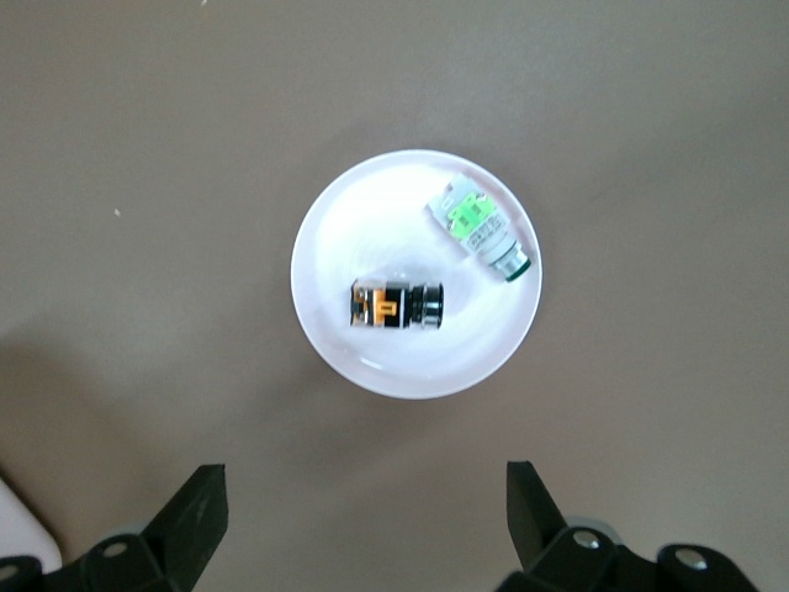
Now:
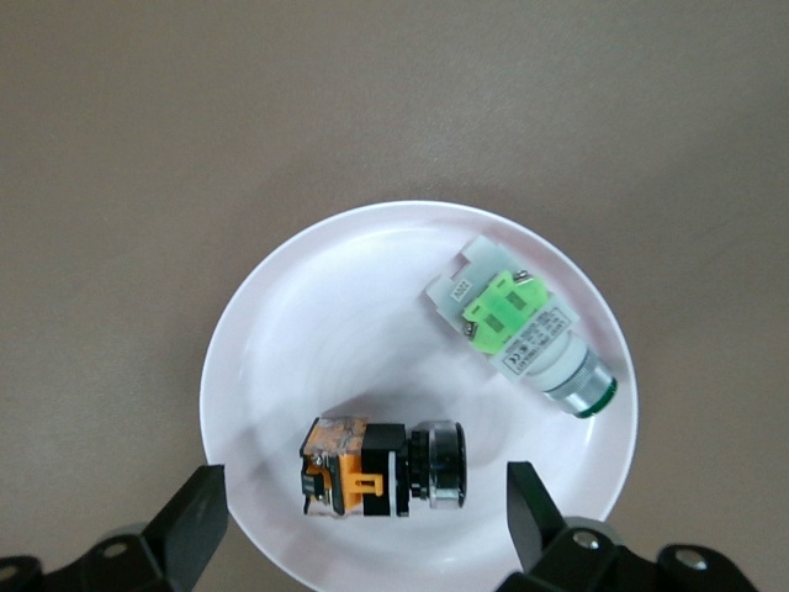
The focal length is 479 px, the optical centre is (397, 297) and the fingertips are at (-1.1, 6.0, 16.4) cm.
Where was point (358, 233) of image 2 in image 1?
[388, 170]
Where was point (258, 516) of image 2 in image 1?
[317, 333]
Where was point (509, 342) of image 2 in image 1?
[471, 232]
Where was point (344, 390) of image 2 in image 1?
[374, 263]
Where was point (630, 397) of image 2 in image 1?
[538, 273]
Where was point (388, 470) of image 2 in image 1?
[400, 300]
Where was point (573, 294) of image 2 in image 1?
[510, 210]
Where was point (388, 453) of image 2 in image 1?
[401, 290]
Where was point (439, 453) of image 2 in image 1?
[428, 296]
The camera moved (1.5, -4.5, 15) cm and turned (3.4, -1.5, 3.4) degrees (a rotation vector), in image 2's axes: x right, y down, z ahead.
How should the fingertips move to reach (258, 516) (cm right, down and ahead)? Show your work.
Match in image 1: (317, 333)
Lens distortion: small
With the camera's turn undone = (317, 333) rotated by (-3.4, 1.5, -3.4) degrees = (332, 366)
Shift in y = 366 − 516 = -150 px
Pixels from centre = 366 − 297 = 69 px
Depth = (focal length × move down − pixels from centre × move ahead) ÷ shift = (479 × (-4.5) − 69 × 15) ÷ (-150) = (-2155.5 − 1035) ÷ (-150) = -3190.5 ÷ (-150) = 21.3 cm
Right of the camera = (x − centre x) × depth ÷ focal length = (258 − 397) × 21.3 ÷ 479 = -6.2 cm
Down from the camera = (y − centre y) × depth ÷ focal length = (516 − 297) × 21.3 ÷ 479 = 9.7 cm
From the fingertips = (right, down, depth) − fingertips = (-6.2, 9.7, 21.3) − (-1.1, 6.0, 16.4) = (-5.1, 3.7, 4.9) cm
Would the fingertips close on that exact spot? no
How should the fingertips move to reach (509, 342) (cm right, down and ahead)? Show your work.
Match in image 1: (471, 232)
Lens distortion: small
With the camera's turn undone = (471, 232) rotated by (-3.4, 1.5, -3.4) degrees = (480, 256)
Shift in y = 256 − 342 = -86 px
Pixels from centre = 256 − 297 = -41 px
Depth = (focal length × move down − pixels from centre × move ahead) ÷ shift = (479 × (-4.5) − (-41) × 15) ÷ (-86) = (-2155.5 − (-615)) ÷ (-86) = -1540.5 ÷ (-86) = 17.9 cm
Right of the camera = (x − centre x) × depth ÷ focal length = (509 − 397) × 17.9 ÷ 479 = 4.2 cm
Down from the camera = (y − centre y) × depth ÷ focal length = (342 − 297) × 17.9 ÷ 479 = 1.7 cm
From the fingertips = (right, down, depth) − fingertips = (4.2, 1.7, 17.9) − (-1.1, 6.0, 16.4) = (5.3, -4.3, 1.5) cm
Would the fingertips close on that exact spot? no
